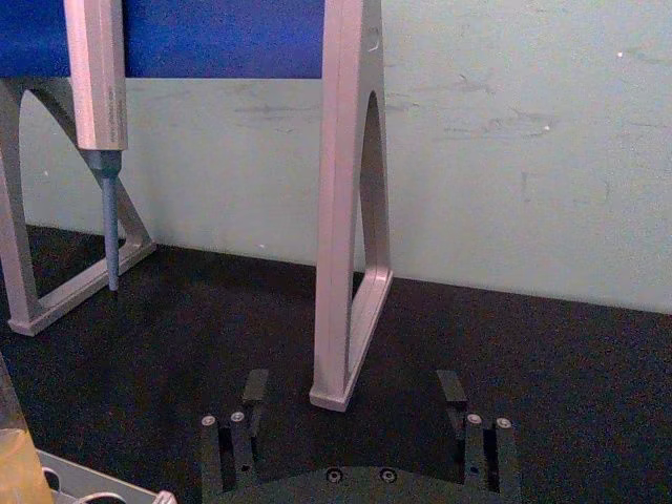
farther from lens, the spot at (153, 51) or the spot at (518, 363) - The spot at (518, 363).
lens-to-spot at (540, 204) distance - 34.7 cm.
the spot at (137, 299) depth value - 39.6 cm.
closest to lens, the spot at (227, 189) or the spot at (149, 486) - The spot at (149, 486).
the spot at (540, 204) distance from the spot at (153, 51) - 31.2 cm.
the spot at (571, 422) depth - 26.1 cm.
